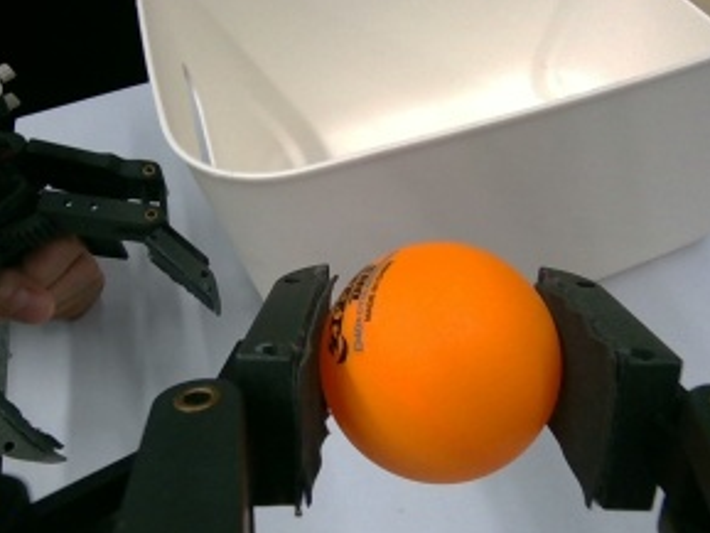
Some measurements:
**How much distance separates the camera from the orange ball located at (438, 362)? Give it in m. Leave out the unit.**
0.064

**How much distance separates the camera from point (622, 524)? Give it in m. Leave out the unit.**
0.217

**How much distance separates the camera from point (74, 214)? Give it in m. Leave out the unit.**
0.225

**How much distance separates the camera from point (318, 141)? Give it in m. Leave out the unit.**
0.351

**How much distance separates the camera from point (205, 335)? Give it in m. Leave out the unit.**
0.292

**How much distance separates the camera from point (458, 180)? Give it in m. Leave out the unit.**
0.165

